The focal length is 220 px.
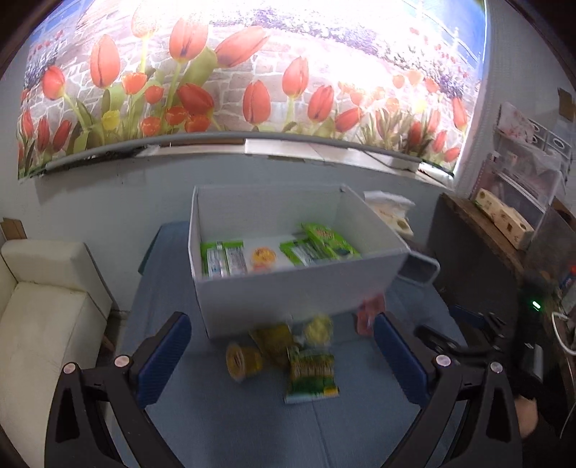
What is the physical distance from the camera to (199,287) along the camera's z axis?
19.9 centimetres

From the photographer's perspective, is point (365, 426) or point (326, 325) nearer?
point (365, 426)

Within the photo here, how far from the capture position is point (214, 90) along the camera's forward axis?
1.144ft

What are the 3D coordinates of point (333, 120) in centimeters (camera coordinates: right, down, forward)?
(11.7, -30.2, 45.2)

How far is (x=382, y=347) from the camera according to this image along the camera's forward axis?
9.5 centimetres

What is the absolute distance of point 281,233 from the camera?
0.448 metres

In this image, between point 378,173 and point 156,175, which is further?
point 378,173

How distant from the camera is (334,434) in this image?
185 millimetres

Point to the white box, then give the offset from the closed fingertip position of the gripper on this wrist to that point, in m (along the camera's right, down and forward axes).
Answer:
(288, 288), offset (0.004, 0.009, 0.114)

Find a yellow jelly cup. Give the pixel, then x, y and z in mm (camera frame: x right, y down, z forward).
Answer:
(263, 255), at (-34, 11, 360)

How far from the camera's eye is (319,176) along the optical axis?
54.0 cm

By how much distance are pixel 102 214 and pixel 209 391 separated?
58.5 cm

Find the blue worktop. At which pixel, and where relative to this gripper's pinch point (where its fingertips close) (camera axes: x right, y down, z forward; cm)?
(251, 425), offset (-3.6, 16.3, 5.7)

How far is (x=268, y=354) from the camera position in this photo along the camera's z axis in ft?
0.836

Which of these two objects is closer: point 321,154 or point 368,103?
point 368,103

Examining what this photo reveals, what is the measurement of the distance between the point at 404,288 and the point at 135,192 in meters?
0.671

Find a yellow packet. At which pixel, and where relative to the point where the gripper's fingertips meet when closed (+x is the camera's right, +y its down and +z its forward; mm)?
(271, 338), offset (-15, 76, 127)

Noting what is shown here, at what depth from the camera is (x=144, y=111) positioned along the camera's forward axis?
328 mm

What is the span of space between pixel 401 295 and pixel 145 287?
453mm

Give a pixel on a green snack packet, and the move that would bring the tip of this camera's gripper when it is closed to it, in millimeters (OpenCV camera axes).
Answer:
[311,373], offset (32, 110, 98)

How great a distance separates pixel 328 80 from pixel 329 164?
0.715 feet

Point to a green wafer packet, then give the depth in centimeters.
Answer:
[222, 257], 36.3 centimeters

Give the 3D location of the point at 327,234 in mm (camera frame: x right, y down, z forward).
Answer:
(81, -26, 413)
